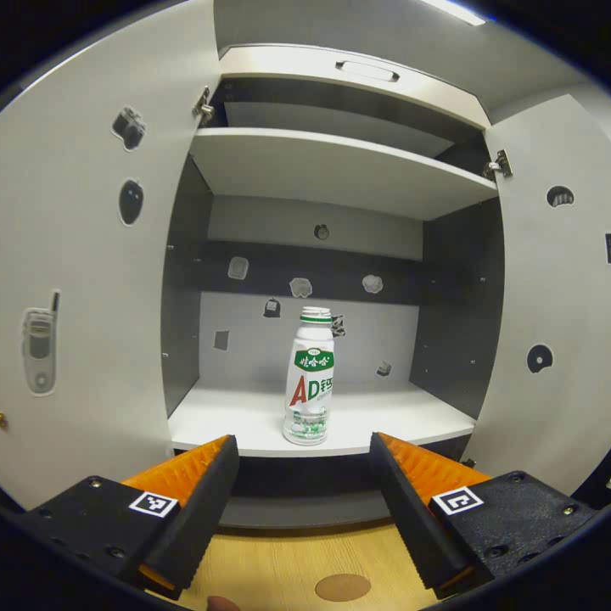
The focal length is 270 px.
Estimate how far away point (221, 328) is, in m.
0.54
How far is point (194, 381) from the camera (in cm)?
49.7
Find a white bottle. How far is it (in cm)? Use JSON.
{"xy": [309, 377], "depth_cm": 29.9}
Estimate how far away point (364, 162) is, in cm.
34.1
